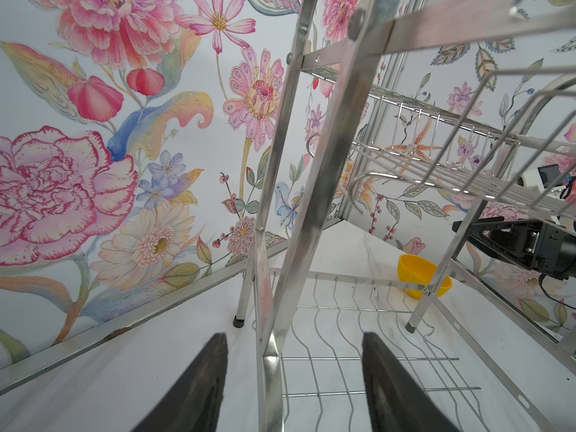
The estimated depth of point <250, 380> from the camera is 299 mm.
The extra depth of point <460, 213> over point <54, 360> is 400 mm.
From the viewpoint of this photo, point <194, 91> is 320 mm away.
From where the picture was taken, point <225, 196> is about 440 mm away.
